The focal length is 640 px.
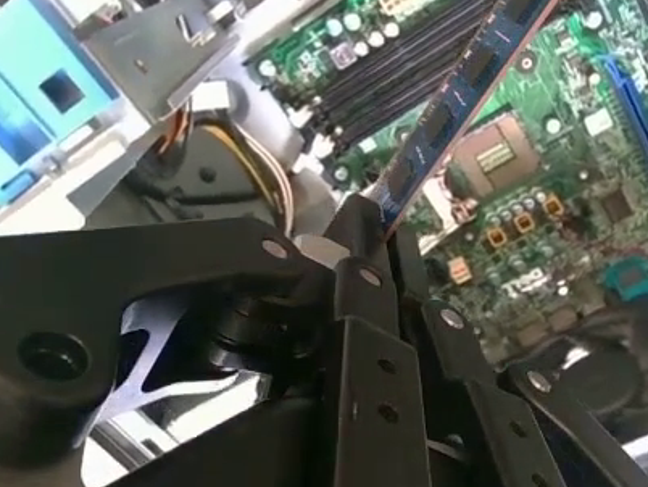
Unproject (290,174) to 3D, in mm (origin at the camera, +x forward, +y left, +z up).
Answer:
(373, 19, 40)

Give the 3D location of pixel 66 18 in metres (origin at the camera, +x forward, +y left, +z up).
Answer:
(0.199, 0.079, 0.069)

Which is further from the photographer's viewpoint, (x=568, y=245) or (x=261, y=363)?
(x=568, y=245)

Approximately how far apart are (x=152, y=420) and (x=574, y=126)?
0.27m

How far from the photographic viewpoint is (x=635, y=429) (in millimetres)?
276

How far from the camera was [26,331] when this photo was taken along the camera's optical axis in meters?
0.07

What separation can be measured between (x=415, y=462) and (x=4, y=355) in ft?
0.15

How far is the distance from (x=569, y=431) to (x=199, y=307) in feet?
0.20

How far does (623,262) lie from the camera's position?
0.39 m

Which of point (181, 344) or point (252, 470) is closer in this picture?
point (252, 470)

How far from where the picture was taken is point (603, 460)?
0.10 metres

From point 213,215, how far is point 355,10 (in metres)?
0.15

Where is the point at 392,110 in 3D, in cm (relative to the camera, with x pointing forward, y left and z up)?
(34.6, -3.7, 7.2)

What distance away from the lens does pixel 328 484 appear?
67 mm

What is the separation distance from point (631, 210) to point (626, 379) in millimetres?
113

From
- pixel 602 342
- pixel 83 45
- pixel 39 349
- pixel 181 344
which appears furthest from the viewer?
pixel 602 342

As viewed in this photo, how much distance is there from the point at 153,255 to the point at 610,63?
312mm

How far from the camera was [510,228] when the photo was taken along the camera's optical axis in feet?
1.25

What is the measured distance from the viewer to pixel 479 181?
1.200 ft

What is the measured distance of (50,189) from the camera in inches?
8.71

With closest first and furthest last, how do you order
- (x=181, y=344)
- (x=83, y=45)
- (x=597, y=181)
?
(x=181, y=344) → (x=83, y=45) → (x=597, y=181)

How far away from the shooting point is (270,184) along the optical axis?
14.78 inches

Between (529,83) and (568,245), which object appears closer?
(529,83)
